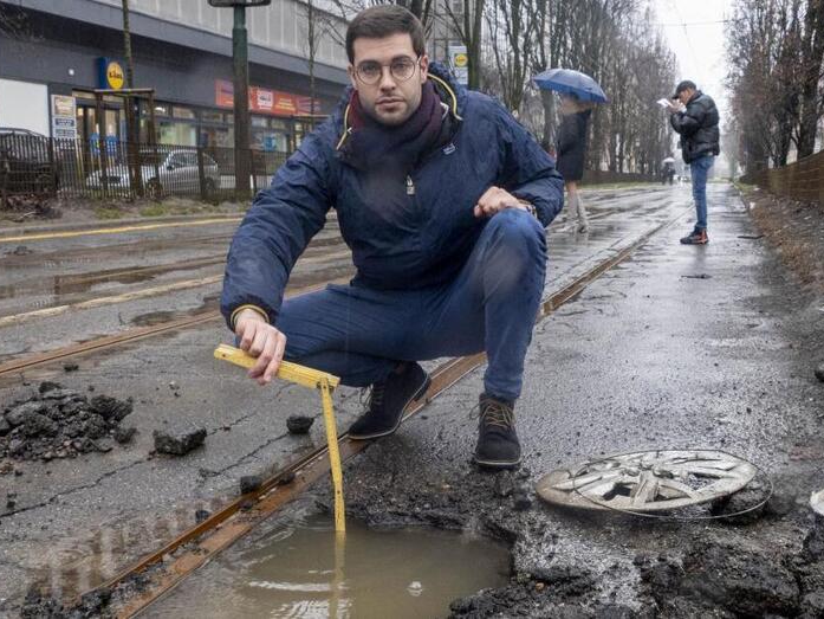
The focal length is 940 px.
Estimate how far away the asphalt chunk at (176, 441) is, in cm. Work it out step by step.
Endpoints: (152, 439), (207, 435)
Real size: about 19.9 cm
Size in the image = sqrt((207 - 152)^2 + (439 - 435)^2) = 55 px
Depth = focal length * real size / size in the image = 940 * 19.9 / 55 = 340.1 cm
